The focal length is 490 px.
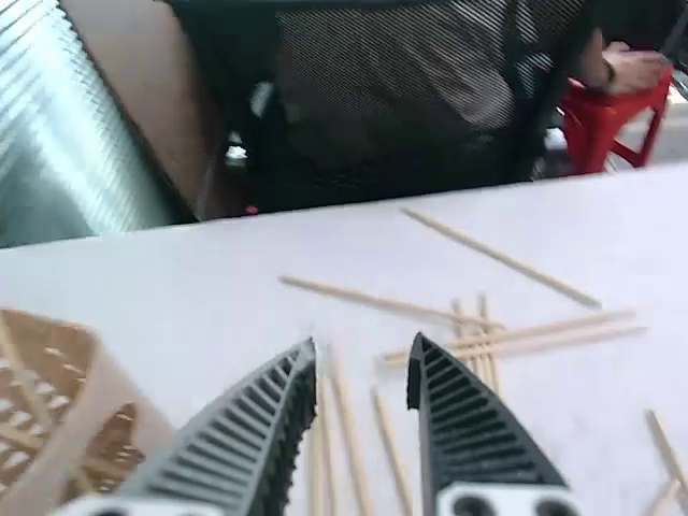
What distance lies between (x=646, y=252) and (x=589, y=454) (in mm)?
170

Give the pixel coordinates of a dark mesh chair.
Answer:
[398,97]

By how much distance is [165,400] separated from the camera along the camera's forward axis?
1.105 ft

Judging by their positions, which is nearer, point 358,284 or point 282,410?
point 282,410

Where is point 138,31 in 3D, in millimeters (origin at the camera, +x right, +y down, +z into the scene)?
(-405, -459, 1015)

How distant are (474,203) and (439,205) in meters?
0.030

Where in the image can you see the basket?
(47, 404)

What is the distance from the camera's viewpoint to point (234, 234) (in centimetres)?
42.4

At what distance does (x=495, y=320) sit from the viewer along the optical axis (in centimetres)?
35.3

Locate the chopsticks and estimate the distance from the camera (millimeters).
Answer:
(484, 344), 343 millimeters

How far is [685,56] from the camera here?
96.5cm

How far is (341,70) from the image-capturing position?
57.4 centimetres

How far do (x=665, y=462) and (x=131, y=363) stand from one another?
35.2 cm

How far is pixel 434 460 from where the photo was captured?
0.084m

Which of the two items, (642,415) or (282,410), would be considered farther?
(642,415)

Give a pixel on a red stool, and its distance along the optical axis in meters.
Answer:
(619, 113), 0.971 meters

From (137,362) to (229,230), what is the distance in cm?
13.3

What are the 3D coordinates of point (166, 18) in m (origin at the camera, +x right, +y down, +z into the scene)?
(-0.388, -0.543, 1.135)

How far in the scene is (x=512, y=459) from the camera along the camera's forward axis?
83 mm

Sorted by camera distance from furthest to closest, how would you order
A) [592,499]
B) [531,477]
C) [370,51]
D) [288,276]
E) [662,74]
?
[662,74], [370,51], [288,276], [592,499], [531,477]

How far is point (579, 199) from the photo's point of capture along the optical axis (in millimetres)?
412
